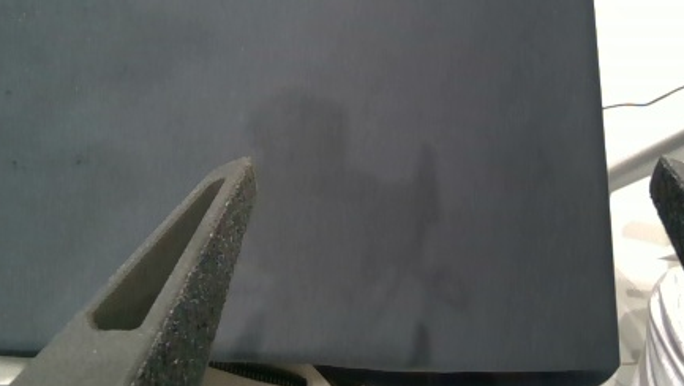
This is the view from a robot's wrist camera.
(1) How far is pixel x=65, y=283 from me, looking through this camera?
Solution: 305 millimeters.
(2) How far off is pixel x=258, y=217 from whoever took this picture?
Solution: 333 millimeters.
(3) What's the distance from my viewpoint to pixel x=86, y=7?
Solution: 354 millimeters.
(4) More than 160 millimeters between the camera and pixel x=490, y=138? Yes or no?
Solution: Yes.
(5) Work out how far pixel x=281, y=71 is from the camera's viewpoint.
Solution: 363 millimeters.
(6) Taking depth into account, what's the distance between pixel x=86, y=7 and pixel x=286, y=130?
Solution: 149 millimeters.
(7) Please estimate how far pixel x=490, y=138 lies from pixel x=117, y=75.
Solution: 256 millimeters.
